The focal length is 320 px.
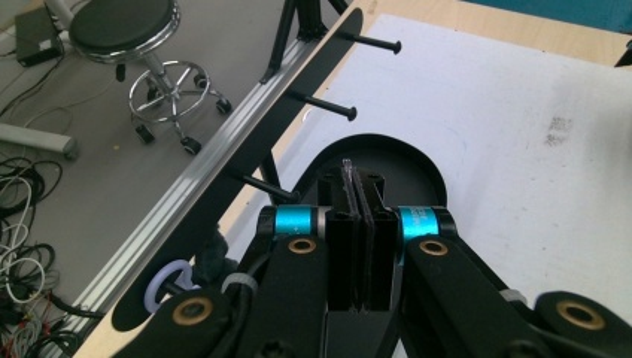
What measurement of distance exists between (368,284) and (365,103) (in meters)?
0.382

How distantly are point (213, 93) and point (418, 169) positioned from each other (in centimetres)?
106.6

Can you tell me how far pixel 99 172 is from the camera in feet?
4.017

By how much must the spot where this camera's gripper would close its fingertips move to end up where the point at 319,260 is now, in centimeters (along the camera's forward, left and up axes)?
(-4.5, 0.9, -1.0)

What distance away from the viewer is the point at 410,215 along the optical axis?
0.088m

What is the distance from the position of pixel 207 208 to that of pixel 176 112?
118.6 cm

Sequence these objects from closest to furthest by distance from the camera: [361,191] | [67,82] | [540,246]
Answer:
[361,191] → [540,246] → [67,82]

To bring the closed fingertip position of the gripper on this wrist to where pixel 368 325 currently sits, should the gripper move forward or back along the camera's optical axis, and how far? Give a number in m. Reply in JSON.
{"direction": "forward", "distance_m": 0.188}

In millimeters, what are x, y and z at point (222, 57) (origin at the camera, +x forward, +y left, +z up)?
(1480, 428, 557)

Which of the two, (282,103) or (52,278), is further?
(52,278)

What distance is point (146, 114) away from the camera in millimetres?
1309

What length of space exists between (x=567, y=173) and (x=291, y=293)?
42.2cm

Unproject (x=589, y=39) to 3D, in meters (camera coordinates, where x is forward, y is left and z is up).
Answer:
(0.485, -0.413, 0.210)

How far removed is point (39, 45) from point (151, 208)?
3.800ft

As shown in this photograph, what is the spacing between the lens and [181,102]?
131.2cm

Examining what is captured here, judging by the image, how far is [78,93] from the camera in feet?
4.769

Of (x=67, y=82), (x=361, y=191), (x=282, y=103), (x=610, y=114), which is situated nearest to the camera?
(x=361, y=191)

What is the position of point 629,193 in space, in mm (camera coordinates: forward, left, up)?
(347, -339, -15)

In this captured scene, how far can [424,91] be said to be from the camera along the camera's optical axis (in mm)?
442

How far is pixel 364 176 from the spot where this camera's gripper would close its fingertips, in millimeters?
12

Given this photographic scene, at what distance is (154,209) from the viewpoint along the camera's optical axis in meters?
1.125

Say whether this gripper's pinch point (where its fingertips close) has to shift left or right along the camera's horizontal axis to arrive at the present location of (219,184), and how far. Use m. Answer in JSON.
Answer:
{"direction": "left", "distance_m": 0.061}

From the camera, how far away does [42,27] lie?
1.639 m

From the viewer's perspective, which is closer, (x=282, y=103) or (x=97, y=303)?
(x=282, y=103)

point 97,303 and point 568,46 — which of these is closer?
point 568,46

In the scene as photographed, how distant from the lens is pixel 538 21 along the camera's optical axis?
0.518 metres

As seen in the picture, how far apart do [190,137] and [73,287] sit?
0.613 m
